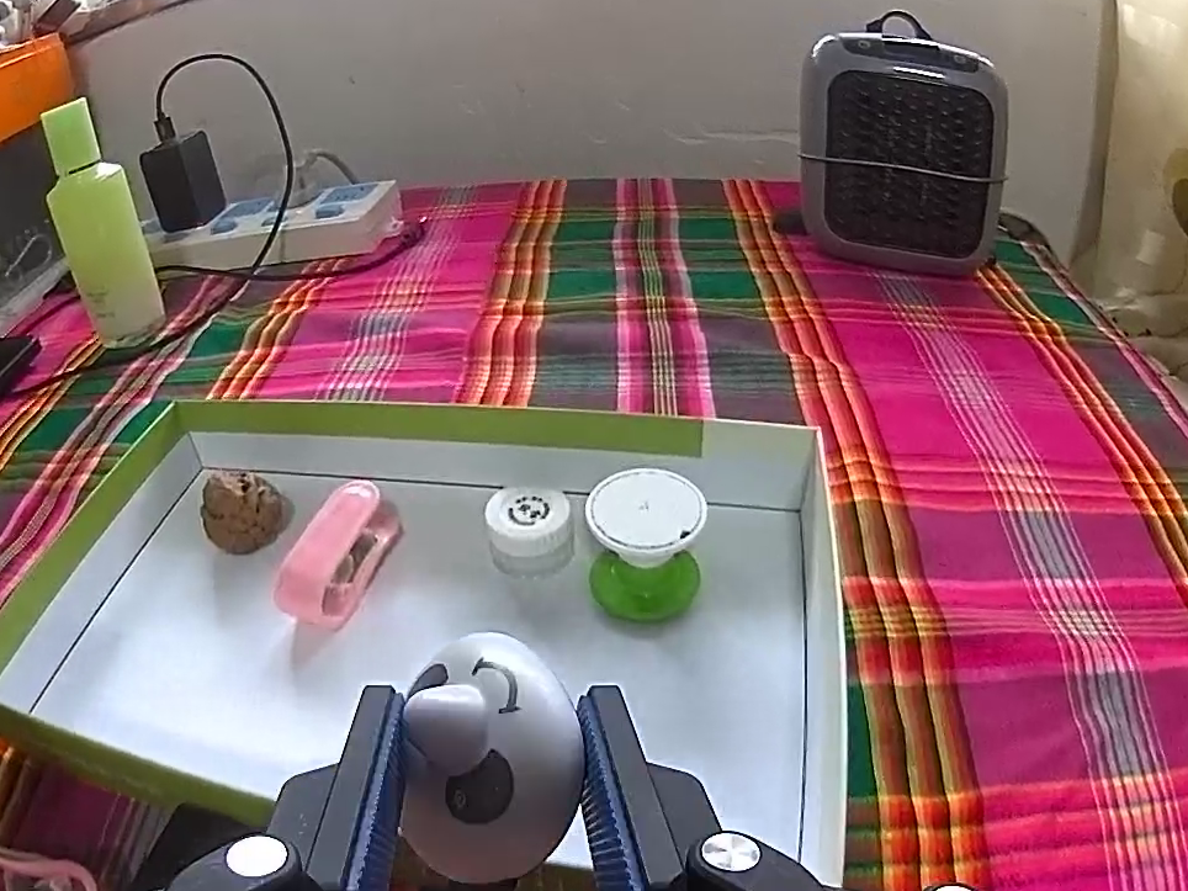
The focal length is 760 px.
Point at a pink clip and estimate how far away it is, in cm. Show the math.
Position in the image: (334, 557)
Endpoints: (298, 620), (377, 488)
Size in pixels = sqrt((377 - 298)^2 + (620 - 488)^2) = 154 px
Actual size: about 4.8 cm
Depth = focal length * actual size / size in pixels = 760 * 4.8 / 154 = 23.7 cm
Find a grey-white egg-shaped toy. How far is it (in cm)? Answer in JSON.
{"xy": [491, 725], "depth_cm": 11.3}
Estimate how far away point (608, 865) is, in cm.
8.9
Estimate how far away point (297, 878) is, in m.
0.076
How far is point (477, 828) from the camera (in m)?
0.113
